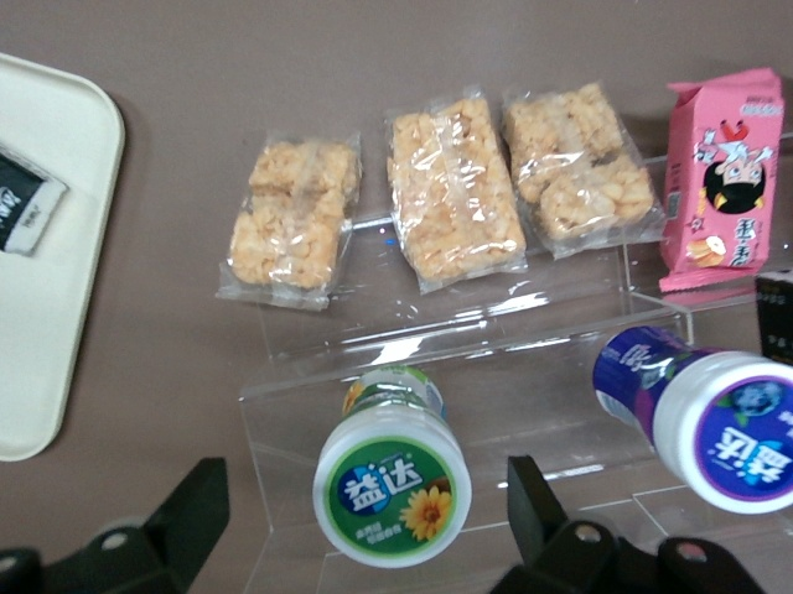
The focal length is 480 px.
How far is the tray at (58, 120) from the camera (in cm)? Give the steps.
Actual size ≈ 23.5 cm
Edges: (61, 72), (61, 421)
Size in the image = 421 - 72 = 349 px
Depth = focal length · actual size / size in the image = 480 · 23.5 / 349 = 32.3 cm
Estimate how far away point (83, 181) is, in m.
0.318
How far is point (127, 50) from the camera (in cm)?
31.2
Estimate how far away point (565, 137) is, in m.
0.282
